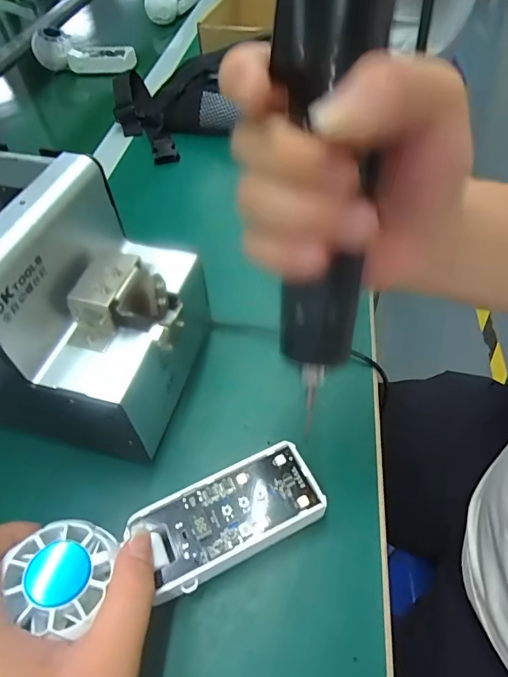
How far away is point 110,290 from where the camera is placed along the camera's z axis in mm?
254

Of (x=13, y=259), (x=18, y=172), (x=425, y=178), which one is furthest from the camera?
(x=18, y=172)

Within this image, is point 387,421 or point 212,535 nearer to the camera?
point 212,535

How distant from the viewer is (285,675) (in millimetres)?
221

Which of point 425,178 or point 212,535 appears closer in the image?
point 425,178

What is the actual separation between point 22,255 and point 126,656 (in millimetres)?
190

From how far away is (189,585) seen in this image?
0.234m

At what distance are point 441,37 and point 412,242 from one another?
1238 millimetres

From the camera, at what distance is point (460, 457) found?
0.504 meters

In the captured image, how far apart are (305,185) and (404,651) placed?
43.4 cm

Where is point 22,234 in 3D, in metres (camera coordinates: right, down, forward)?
(-0.117, -0.053, 0.223)

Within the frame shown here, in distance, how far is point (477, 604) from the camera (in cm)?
37.9

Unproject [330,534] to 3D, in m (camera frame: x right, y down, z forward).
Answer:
(0.048, 0.121, 0.275)

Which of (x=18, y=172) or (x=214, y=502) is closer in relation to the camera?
(x=214, y=502)

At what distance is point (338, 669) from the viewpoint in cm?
22.5

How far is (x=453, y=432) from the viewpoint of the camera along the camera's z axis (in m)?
0.525

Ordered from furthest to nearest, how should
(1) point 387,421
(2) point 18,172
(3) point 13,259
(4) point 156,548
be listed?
(1) point 387,421
(2) point 18,172
(4) point 156,548
(3) point 13,259

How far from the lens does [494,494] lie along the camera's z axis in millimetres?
376

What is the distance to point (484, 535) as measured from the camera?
37.5 cm

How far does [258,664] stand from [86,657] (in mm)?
87

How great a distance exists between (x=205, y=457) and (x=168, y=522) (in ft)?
0.192

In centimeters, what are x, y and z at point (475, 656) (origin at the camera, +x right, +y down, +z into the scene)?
(19.7, 28.1, 39.5)

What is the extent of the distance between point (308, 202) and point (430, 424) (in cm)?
45.3
